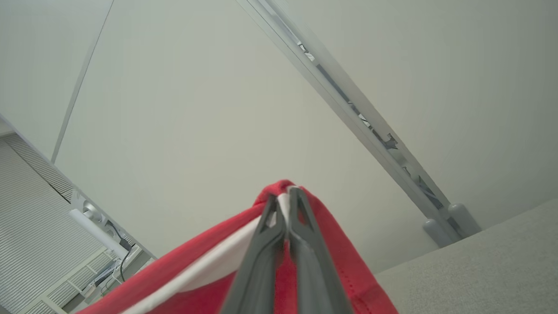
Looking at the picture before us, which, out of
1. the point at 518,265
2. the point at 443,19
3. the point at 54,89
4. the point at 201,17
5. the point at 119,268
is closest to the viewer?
the point at 518,265

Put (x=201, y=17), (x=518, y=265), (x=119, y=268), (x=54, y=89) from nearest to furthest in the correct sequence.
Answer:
(x=518, y=265)
(x=201, y=17)
(x=54, y=89)
(x=119, y=268)

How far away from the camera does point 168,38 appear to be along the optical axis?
0.62 meters

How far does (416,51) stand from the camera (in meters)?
0.47

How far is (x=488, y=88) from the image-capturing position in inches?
17.90

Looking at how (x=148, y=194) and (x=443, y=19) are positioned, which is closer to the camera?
(x=443, y=19)

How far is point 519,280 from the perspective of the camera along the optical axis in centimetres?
25.0

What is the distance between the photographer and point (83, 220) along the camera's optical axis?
0.95 m

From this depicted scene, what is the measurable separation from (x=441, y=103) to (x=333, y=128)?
0.789 ft

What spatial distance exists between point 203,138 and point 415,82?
579 millimetres

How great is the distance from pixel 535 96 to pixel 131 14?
0.97 metres

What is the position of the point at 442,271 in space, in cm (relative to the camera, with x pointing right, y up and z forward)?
(24.6, -17.2, 33.9)

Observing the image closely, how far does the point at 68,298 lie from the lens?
58.94 inches

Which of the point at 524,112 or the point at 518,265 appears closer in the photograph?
the point at 518,265

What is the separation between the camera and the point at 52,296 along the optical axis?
144.8 cm

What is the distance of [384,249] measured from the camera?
0.67m

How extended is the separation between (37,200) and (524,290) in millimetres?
2429

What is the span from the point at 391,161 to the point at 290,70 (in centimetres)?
33.9

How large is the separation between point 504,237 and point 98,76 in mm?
1048

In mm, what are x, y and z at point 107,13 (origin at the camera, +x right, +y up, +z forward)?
(-476, 399, 634)

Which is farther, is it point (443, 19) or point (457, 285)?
point (443, 19)

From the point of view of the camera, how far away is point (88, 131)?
2.731 ft

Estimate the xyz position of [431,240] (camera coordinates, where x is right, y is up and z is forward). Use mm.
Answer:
(413, -227, 618)
